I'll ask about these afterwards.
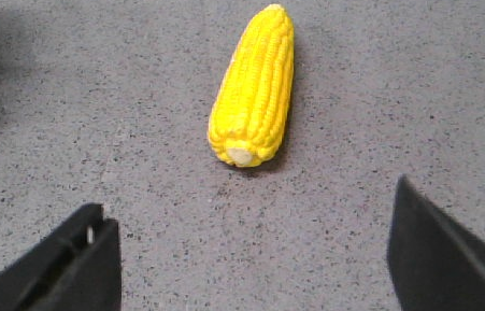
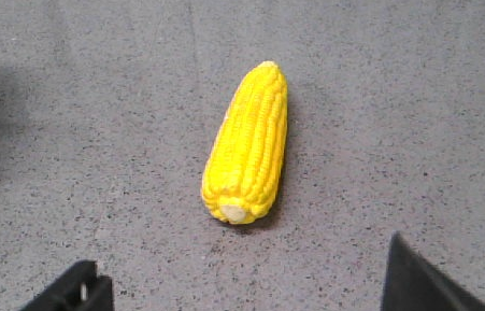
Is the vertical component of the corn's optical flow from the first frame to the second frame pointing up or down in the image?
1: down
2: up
1

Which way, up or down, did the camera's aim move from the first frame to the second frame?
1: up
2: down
1

